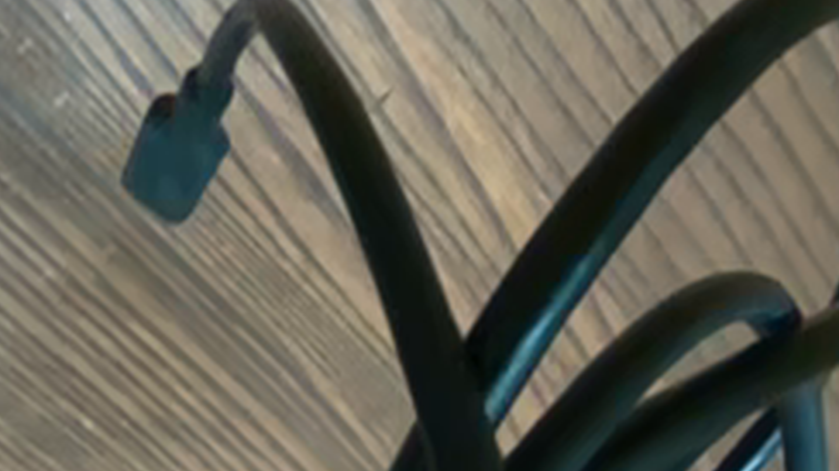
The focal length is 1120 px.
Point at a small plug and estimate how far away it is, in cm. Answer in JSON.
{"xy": [183, 142], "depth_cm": 22.3}
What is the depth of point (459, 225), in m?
0.271
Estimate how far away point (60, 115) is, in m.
0.223
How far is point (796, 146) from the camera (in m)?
0.293
